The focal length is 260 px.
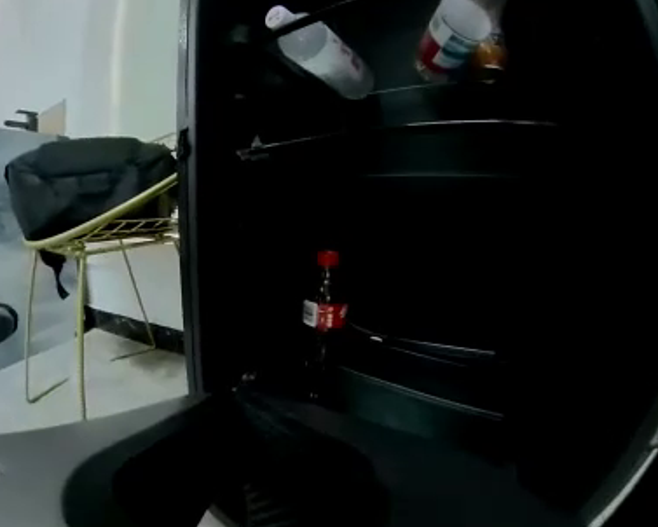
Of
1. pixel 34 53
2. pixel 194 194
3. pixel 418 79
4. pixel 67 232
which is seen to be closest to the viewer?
pixel 194 194

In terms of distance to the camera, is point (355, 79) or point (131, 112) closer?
point (355, 79)

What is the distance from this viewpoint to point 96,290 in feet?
2.461

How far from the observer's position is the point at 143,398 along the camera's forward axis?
51.1 cm

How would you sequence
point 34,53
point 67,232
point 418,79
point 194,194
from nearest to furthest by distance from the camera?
1. point 194,194
2. point 67,232
3. point 418,79
4. point 34,53

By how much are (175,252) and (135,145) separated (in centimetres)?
36.2

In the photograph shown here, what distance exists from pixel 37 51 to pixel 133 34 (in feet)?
1.968

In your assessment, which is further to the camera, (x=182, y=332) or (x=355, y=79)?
(x=182, y=332)

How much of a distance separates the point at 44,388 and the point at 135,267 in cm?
47.9

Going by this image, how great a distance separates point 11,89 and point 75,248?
1671 mm

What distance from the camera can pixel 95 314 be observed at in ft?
2.534

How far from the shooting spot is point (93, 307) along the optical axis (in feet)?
2.511

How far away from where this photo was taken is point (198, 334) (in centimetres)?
22.8

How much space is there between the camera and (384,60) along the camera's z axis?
1.258 ft

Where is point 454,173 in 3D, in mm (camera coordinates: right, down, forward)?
(190, -128, 392)

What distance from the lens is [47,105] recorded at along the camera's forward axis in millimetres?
617

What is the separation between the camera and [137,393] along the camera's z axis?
523mm

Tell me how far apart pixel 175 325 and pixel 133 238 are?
1.388 feet

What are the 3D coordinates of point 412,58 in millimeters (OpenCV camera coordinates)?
(152, -311, 371)

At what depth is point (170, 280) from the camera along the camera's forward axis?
69.6 cm

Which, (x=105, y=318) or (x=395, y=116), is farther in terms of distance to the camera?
(x=105, y=318)

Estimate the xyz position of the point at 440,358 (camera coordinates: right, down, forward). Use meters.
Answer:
(0.179, 0.143, 0.414)

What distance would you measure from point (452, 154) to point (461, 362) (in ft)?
0.991
